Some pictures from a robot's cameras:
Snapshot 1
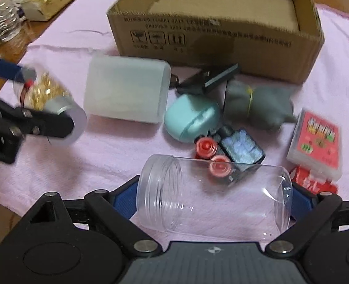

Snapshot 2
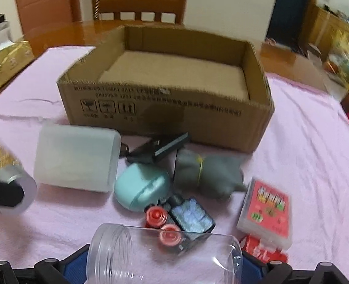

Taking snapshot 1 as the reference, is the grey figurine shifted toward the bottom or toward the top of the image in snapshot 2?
toward the bottom
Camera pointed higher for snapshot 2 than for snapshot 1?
yes
